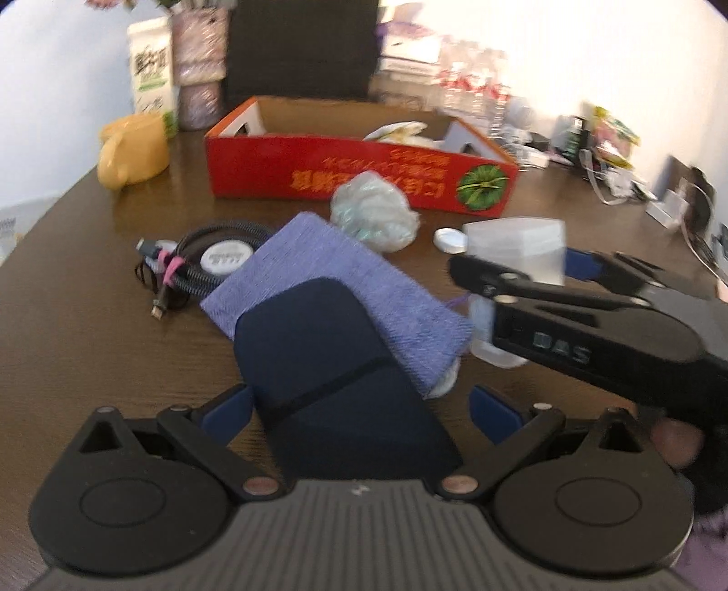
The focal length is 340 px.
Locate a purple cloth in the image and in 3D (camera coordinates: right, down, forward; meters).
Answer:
(364, 277), at (0.001, -0.015, 0.197)

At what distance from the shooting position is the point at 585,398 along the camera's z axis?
0.20 meters

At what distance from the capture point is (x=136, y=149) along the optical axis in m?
0.32

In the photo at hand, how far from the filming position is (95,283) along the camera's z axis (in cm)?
21.7

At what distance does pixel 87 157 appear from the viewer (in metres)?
0.58

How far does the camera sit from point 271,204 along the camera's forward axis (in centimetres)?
32.4

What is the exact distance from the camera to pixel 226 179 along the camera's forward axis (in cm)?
30.8

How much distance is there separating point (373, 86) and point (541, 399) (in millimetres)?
583

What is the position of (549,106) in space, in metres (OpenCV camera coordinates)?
(0.473, -0.496, 0.652)

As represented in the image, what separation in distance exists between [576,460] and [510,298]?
76mm

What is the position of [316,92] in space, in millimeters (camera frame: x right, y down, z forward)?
(-81, -377, 518)

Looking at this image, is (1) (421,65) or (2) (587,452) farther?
(1) (421,65)

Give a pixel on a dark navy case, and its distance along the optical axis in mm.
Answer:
(337, 378), 144 mm

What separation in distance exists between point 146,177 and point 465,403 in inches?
17.30

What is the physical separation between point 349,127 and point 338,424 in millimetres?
482

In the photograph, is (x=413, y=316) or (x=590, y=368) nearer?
(x=590, y=368)

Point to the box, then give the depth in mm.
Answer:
(517, 246), 169 mm

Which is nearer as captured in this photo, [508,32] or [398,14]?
[398,14]

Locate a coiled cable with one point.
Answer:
[191, 268]

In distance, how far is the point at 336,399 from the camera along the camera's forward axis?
0.14 m

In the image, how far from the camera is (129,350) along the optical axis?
0.18 m
